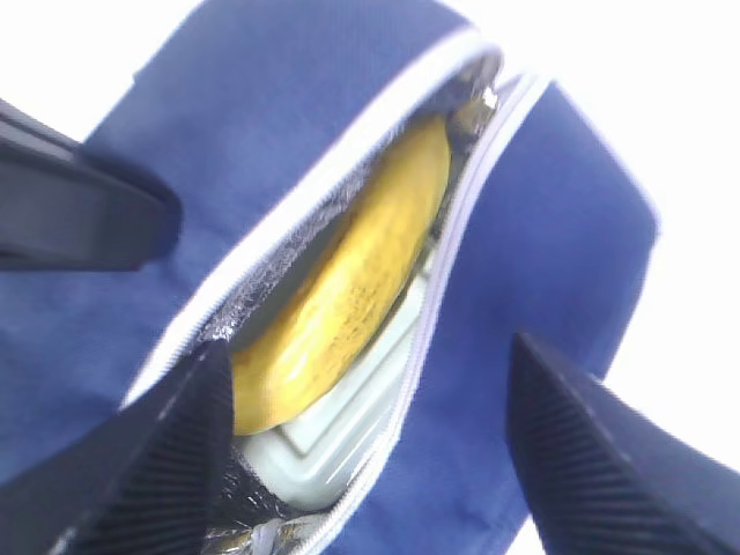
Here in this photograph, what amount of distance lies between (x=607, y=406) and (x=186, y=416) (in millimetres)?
67

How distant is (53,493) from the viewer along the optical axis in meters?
0.067

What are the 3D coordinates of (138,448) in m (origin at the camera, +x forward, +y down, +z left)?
(0.078, 0.026, 0.032)

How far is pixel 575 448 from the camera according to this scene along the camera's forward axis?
86 mm

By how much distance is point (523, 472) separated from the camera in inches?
4.26

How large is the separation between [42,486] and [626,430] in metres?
0.077

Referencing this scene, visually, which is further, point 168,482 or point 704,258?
point 704,258

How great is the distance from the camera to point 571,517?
0.288ft

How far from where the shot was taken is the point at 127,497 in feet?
0.233

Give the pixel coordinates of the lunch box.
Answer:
(348, 434)

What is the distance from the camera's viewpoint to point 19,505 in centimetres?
6.5

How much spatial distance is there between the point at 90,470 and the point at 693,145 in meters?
0.323

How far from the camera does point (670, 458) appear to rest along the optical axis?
75 mm

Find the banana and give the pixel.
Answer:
(360, 279)

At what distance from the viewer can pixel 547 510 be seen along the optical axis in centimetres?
9.8

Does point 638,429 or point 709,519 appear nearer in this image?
point 709,519

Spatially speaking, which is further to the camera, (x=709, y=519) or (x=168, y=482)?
(x=168, y=482)

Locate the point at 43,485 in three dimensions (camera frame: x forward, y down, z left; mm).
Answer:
(69, 28, 40)

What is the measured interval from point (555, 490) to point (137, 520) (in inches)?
2.52
